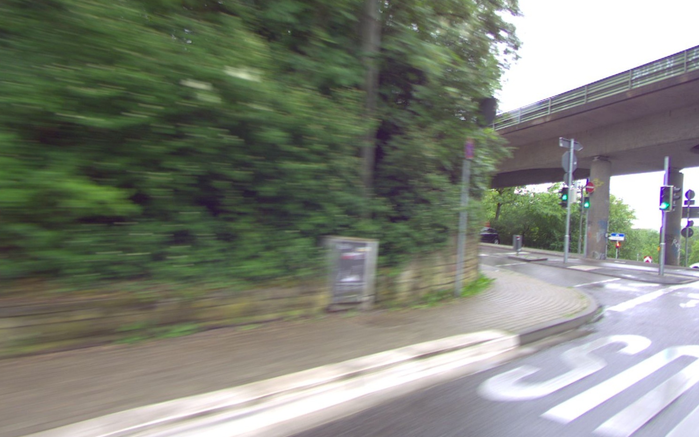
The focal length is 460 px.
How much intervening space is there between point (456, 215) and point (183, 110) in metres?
4.93

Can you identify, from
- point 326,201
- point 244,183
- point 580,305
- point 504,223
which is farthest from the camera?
point 504,223

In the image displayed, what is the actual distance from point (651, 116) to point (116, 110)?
84.2 ft

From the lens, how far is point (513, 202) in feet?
173

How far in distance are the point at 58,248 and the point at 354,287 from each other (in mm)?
3891

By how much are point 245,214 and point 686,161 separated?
2943 cm

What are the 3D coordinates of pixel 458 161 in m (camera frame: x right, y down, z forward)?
(2.30, -1.16, 9.99)

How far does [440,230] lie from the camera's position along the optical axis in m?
8.91

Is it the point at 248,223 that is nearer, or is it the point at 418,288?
the point at 248,223

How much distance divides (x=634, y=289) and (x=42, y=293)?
1333 cm

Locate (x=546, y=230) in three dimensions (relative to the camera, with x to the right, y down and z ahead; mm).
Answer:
(18170, 1121, 44051)

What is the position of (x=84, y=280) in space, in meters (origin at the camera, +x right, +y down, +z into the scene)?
(-2.77, 0.63, 4.70)

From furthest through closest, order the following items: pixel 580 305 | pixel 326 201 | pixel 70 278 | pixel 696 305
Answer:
pixel 696 305 → pixel 580 305 → pixel 326 201 → pixel 70 278

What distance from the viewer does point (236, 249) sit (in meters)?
6.07

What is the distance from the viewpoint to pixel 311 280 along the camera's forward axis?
6420 millimetres

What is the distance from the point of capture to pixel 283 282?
6119mm

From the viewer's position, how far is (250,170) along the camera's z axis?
6162 mm

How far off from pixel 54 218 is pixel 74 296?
1497 mm

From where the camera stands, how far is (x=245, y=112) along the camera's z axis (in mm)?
5144

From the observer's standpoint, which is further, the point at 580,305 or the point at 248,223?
the point at 580,305

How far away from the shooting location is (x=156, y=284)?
508 cm

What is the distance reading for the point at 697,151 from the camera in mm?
24613

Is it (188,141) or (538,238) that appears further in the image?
(538,238)
